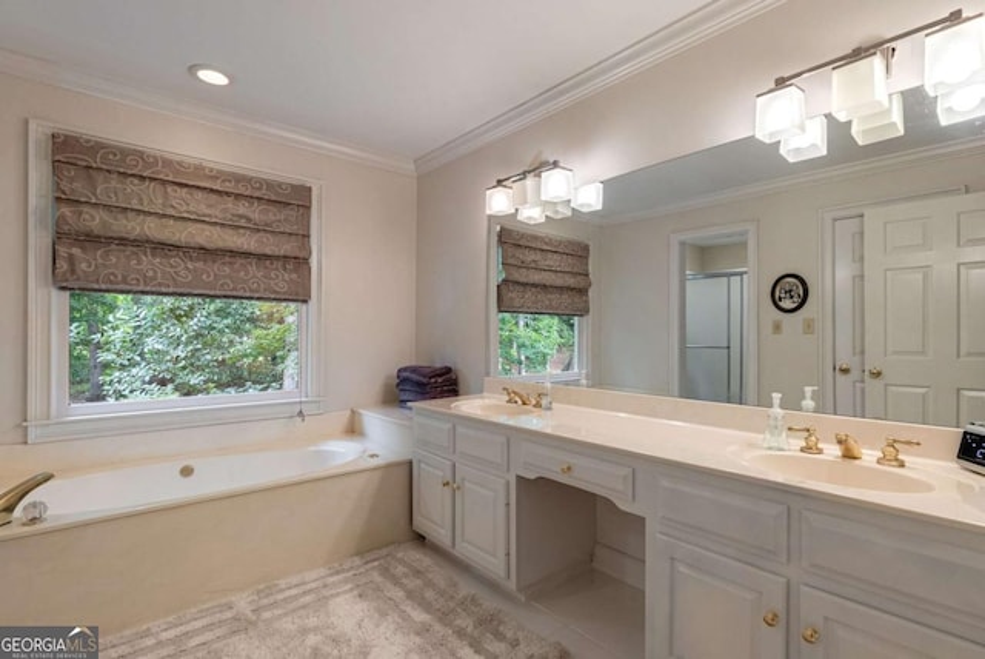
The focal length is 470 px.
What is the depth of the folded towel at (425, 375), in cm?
315.6
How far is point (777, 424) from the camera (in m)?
1.567
